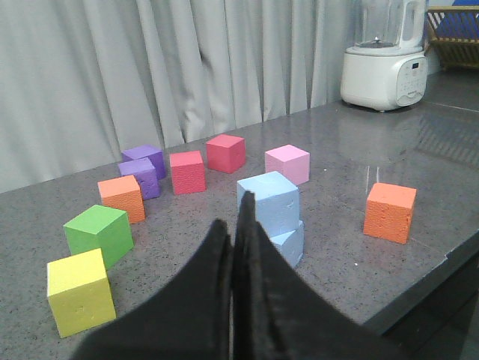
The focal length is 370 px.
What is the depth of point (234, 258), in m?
0.117
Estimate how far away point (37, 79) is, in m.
0.718
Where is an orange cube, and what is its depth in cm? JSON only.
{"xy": [390, 206], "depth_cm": 51.7}
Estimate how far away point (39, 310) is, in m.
0.451
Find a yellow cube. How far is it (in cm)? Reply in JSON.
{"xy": [78, 292], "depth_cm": 39.8}
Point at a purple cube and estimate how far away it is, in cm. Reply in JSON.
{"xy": [142, 169], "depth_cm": 66.9}
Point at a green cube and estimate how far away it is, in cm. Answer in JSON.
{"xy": [102, 226], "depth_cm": 49.8}
